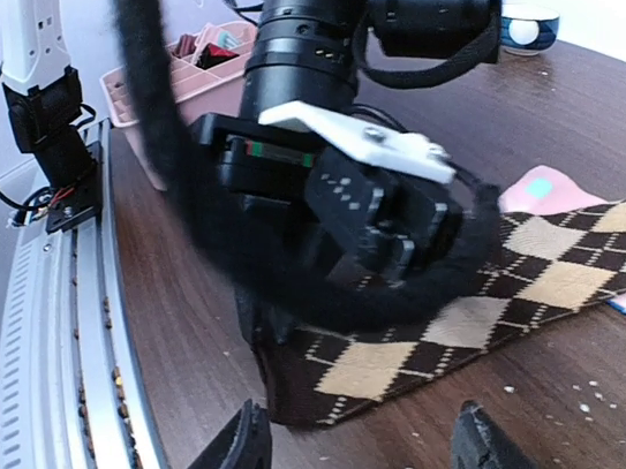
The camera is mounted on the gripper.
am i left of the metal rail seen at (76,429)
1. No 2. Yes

1

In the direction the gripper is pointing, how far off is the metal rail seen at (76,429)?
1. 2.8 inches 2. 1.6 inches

2

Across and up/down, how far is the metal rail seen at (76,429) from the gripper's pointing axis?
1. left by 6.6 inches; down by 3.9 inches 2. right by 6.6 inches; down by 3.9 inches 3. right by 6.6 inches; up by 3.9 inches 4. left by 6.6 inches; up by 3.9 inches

1

